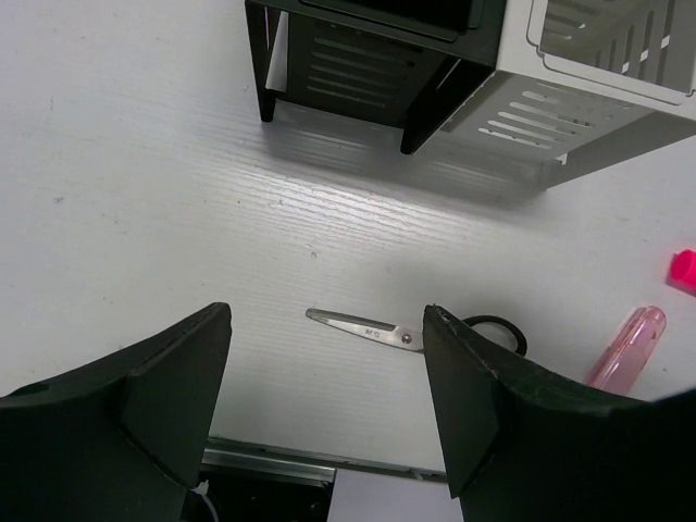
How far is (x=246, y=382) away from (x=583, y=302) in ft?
0.83

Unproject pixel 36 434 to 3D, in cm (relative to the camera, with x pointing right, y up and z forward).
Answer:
(-4.1, -2.3, 5.7)

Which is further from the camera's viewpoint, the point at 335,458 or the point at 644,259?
the point at 644,259

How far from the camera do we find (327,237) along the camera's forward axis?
0.974ft

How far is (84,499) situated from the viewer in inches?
2.77

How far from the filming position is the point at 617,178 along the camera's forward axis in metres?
0.33

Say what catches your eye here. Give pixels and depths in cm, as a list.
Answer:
- tabletop (141, 163): 28.3 cm
- scissors (406, 337): 30.0 cm

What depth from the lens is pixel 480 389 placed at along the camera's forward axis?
0.284 ft

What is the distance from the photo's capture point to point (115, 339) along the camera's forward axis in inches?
10.97

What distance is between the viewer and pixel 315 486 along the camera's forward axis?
28.7 cm

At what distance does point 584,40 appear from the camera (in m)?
0.27

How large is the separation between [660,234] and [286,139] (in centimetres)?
29.6

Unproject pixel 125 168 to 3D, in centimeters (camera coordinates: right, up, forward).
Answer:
(-14.3, 6.5, 28.2)

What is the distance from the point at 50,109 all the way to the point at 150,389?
0.27m

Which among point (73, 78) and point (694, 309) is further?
point (694, 309)

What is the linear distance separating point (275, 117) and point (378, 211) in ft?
0.32

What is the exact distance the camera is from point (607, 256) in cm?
32.3
